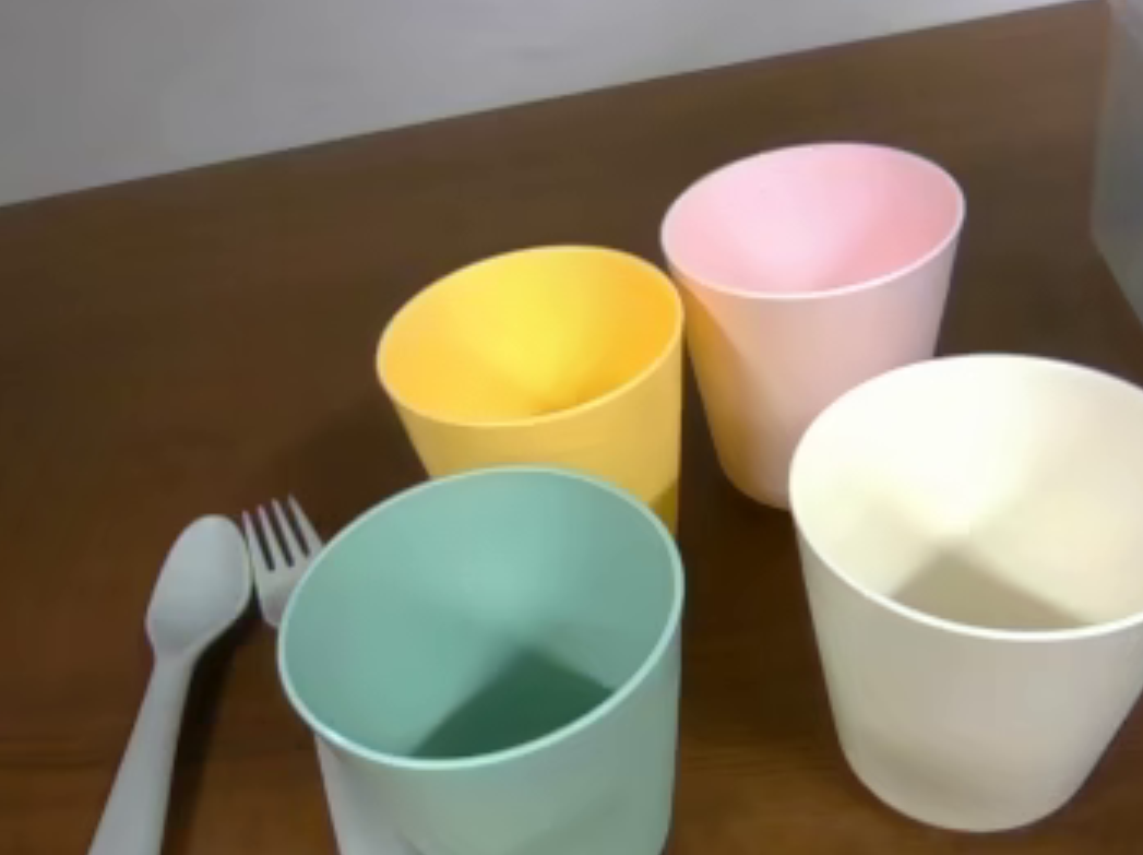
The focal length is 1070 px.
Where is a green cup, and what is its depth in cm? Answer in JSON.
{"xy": [479, 627], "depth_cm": 25.1}
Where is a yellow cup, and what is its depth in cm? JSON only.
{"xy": [532, 345], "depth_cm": 29.9}
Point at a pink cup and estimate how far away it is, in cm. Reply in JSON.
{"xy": [807, 234], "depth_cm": 31.0}
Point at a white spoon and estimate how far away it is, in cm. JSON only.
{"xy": [204, 581], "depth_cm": 33.2}
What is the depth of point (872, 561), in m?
0.24
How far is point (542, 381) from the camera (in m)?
0.30
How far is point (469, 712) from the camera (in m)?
0.26
